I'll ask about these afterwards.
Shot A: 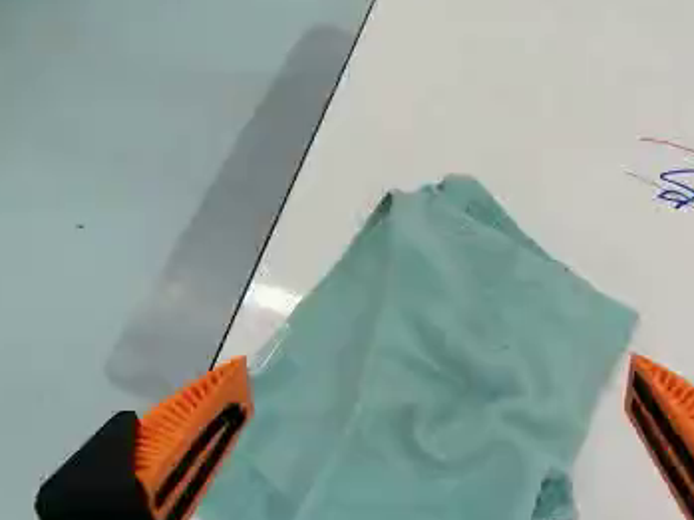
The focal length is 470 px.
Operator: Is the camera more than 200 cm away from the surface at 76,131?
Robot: no
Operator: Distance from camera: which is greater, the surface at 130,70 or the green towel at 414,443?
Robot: the surface at 130,70
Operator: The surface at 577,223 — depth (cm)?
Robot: 30 cm
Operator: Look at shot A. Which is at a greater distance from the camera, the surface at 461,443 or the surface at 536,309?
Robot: the surface at 536,309
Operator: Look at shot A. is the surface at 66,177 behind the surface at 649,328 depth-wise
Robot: yes
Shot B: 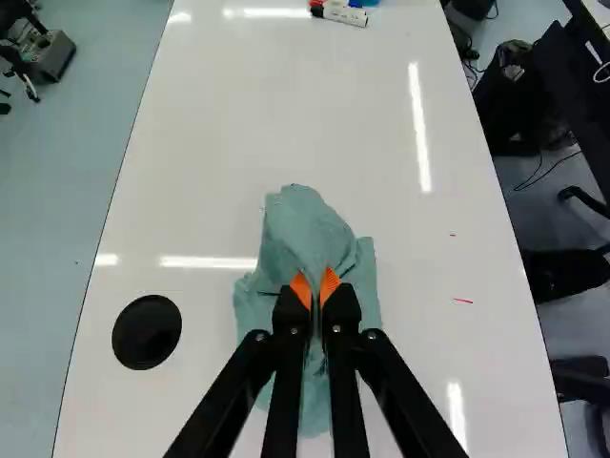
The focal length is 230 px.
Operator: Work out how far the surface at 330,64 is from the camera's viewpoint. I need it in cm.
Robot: 43 cm
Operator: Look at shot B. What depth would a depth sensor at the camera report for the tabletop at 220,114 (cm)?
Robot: 39 cm
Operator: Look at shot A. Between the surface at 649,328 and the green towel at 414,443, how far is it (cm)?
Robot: 16 cm
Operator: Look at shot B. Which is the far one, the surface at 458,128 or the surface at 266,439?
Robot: the surface at 458,128
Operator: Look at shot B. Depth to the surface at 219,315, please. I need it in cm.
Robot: 29 cm
